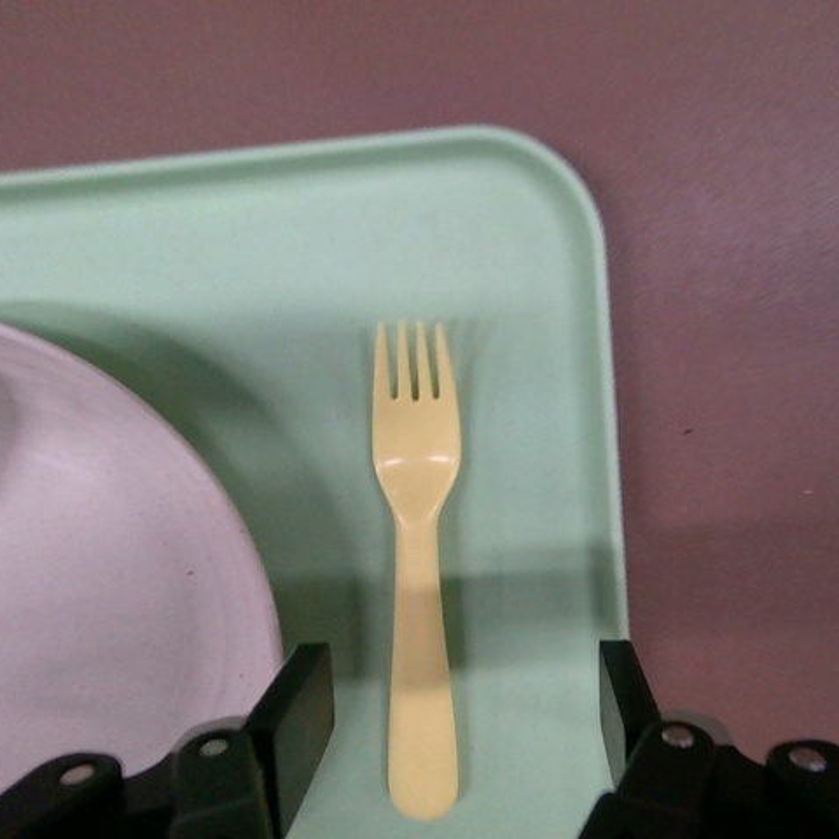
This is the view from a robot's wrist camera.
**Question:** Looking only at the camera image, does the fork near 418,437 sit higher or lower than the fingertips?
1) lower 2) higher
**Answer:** 2

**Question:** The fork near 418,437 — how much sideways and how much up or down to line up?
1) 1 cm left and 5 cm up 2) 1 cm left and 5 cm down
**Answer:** 1

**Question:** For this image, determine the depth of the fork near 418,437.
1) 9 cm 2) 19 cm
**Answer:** 2

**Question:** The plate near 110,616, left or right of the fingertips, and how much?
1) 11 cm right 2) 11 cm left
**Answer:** 2

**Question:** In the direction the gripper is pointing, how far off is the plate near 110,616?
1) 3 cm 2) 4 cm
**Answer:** 2

